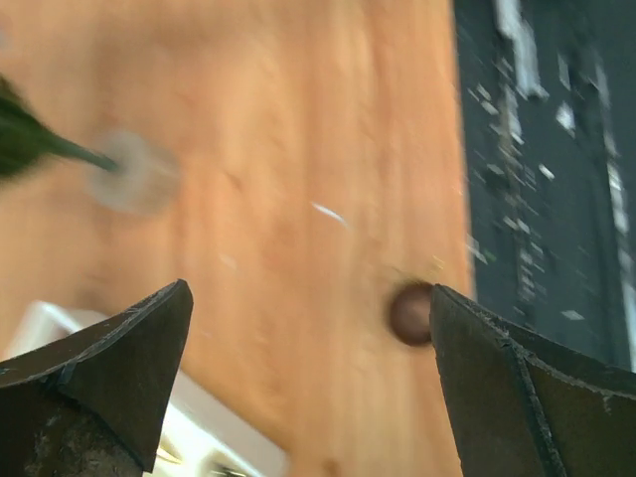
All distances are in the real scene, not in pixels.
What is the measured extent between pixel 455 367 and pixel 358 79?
311 mm

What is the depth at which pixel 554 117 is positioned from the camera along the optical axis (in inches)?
12.74

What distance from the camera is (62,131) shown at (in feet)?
1.606

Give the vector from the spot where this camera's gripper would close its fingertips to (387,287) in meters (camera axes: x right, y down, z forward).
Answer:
(0.059, 0.021, 0.198)

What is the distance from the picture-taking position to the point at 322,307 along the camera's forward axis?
14.25 inches

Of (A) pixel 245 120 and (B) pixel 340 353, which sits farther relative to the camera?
(A) pixel 245 120

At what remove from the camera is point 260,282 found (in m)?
0.383

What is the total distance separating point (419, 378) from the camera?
1.082 ft

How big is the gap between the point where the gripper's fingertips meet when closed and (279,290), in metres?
0.230

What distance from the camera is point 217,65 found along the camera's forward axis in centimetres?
43.0

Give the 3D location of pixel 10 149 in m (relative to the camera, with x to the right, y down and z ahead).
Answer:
(-0.209, -0.060, 0.286)

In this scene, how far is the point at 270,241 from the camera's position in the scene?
1.264 ft

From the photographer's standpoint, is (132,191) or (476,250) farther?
(132,191)

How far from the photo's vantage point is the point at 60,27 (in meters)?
0.514

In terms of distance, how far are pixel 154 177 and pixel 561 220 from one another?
34.4 cm

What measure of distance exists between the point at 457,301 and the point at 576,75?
28.5cm

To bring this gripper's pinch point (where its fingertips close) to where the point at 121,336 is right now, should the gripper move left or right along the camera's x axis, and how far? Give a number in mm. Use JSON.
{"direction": "left", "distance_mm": 41}

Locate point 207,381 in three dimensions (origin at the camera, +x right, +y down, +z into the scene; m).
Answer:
(-0.101, 0.130, 0.387)

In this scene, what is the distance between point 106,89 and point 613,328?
20.72 inches

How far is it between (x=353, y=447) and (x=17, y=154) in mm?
330

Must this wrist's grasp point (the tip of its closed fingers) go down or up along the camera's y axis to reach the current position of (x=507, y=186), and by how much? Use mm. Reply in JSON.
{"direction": "up", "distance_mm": 59}

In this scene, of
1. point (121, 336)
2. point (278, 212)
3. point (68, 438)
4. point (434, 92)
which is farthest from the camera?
point (278, 212)

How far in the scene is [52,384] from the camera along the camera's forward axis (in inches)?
2.74

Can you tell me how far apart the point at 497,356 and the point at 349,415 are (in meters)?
0.272

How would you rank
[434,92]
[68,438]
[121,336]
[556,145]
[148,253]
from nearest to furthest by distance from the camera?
[68,438] < [121,336] < [556,145] < [434,92] < [148,253]

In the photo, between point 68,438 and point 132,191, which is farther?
point 132,191

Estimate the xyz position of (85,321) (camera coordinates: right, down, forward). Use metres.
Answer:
(-0.212, 0.076, 0.386)
